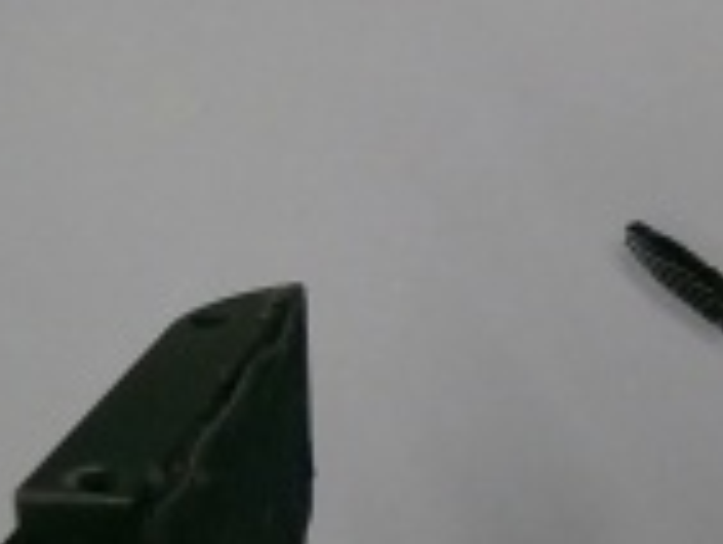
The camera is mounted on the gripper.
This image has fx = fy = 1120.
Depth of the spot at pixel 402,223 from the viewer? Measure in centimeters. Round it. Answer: About 21 cm
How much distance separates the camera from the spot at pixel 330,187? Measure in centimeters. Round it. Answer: About 22 cm
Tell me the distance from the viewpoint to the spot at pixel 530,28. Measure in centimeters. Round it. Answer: About 24 cm
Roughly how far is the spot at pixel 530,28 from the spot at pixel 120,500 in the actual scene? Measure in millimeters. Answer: About 186 mm
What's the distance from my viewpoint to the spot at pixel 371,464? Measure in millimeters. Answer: About 187 mm
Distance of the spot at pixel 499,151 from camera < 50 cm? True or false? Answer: True
